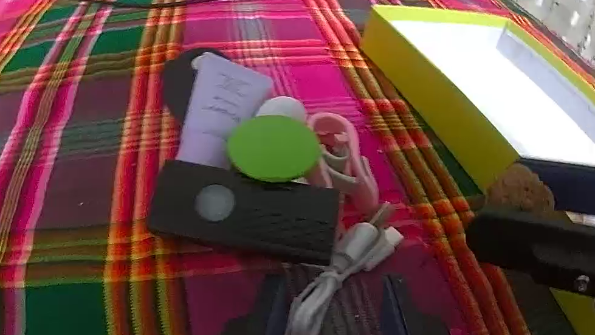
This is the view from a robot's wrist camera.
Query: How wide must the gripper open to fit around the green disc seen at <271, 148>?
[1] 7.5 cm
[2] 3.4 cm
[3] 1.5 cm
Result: 2
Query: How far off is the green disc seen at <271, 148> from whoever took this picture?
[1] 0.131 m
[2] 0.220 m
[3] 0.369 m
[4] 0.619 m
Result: 1
